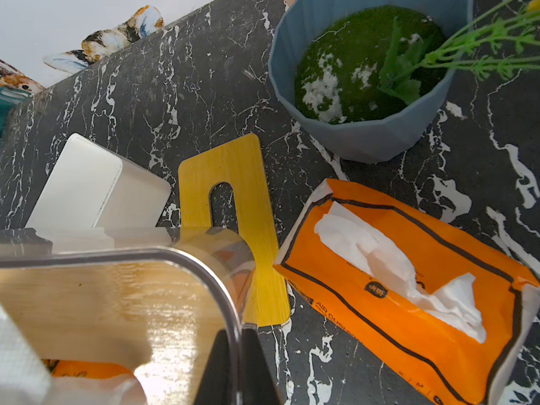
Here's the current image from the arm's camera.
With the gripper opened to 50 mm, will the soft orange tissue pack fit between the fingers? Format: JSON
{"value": false}
